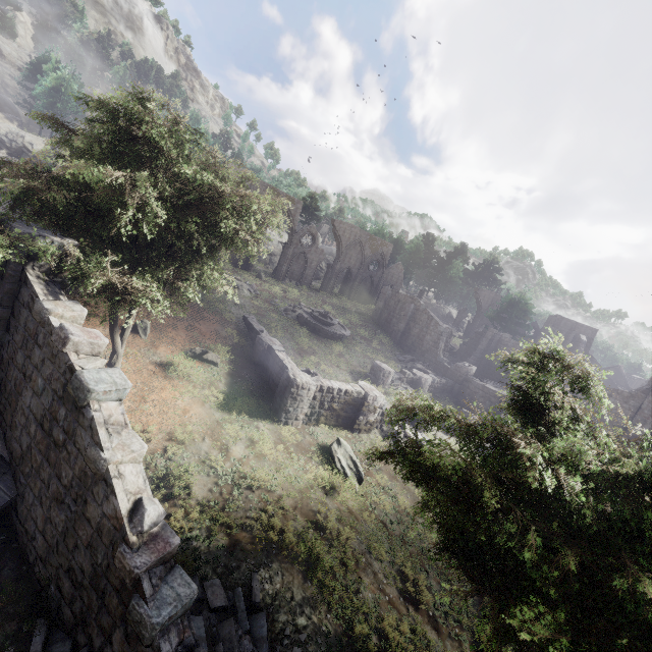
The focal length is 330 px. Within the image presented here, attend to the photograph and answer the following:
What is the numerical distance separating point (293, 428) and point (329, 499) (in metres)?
3.78

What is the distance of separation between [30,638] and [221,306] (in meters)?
19.6

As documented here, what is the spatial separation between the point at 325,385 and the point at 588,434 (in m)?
11.6

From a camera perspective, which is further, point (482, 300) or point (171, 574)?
point (482, 300)

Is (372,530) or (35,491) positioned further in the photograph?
(372,530)

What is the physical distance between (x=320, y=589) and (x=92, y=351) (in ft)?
30.0

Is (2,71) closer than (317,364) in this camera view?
No

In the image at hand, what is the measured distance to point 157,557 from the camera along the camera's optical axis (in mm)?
5844

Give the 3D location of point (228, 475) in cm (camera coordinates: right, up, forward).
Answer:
(-357, -548, 1198)

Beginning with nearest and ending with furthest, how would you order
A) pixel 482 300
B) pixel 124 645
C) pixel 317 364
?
pixel 124 645 < pixel 317 364 < pixel 482 300

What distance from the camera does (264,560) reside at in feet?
31.8

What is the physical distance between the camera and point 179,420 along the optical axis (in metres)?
13.1

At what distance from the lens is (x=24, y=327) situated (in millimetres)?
7938

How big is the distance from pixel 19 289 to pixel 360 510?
536 inches

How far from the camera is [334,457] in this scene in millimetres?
15203

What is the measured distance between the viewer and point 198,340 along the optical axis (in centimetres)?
1886

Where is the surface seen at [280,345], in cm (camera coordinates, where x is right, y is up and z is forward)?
(-281, -123, 2017)

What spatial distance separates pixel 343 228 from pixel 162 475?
3768 cm

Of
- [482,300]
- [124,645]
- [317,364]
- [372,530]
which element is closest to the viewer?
[124,645]

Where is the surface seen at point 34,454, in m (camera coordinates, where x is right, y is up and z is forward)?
(-6.61, -2.92, 7.38)

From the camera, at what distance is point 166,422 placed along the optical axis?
41.7ft

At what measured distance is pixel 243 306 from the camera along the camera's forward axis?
26781 millimetres

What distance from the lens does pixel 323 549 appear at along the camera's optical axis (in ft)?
36.1
